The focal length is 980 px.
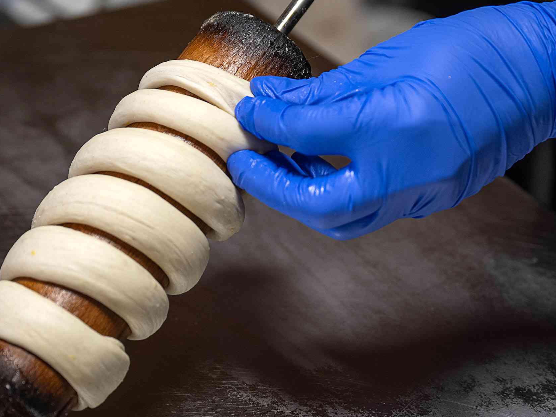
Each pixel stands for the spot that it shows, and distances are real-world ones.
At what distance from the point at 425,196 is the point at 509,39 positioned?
135 millimetres

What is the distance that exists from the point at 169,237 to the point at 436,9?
1.63 metres

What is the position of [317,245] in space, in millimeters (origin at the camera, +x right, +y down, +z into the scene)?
(36, 34, 892)

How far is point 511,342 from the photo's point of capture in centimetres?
79

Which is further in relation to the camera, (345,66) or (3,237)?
(3,237)

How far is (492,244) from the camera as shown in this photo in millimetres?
895

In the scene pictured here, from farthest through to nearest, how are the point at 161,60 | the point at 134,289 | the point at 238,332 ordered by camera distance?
the point at 161,60, the point at 238,332, the point at 134,289

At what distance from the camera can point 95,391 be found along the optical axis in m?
0.63

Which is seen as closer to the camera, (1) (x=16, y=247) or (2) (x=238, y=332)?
(1) (x=16, y=247)

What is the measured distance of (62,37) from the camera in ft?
3.86

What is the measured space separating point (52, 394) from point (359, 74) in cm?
31

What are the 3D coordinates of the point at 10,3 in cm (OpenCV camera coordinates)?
(-50, -39, 185)

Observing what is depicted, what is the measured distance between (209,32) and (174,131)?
0.30ft

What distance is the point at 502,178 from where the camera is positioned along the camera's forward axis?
1020 mm

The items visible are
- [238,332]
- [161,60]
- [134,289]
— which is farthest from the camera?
[161,60]

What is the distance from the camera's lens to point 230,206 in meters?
0.66

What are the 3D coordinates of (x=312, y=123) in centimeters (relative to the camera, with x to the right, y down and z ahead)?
(2, -6, 67)

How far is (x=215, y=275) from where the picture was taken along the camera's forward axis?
856mm

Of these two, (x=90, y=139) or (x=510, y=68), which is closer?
(x=510, y=68)

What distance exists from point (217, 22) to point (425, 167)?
0.60 feet

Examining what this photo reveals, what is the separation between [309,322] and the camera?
80cm

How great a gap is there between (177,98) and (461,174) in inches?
8.3

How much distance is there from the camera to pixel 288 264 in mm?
870
